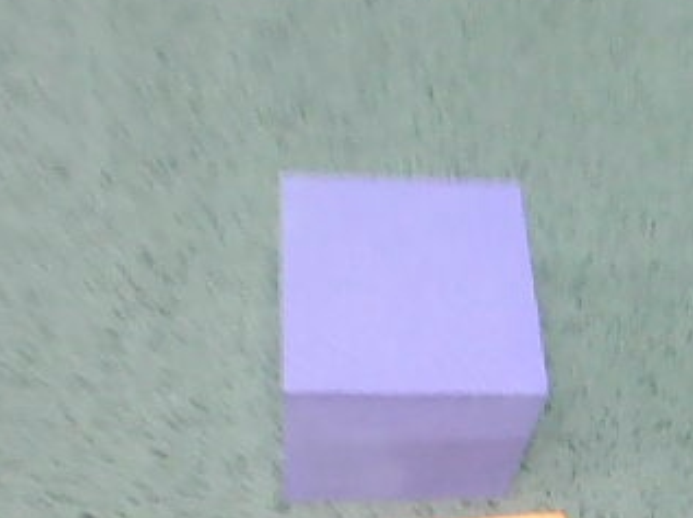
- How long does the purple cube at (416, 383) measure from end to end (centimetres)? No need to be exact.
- about 8 cm
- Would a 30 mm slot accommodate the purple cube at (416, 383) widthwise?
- nope
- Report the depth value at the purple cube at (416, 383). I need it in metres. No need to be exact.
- about 0.24 m
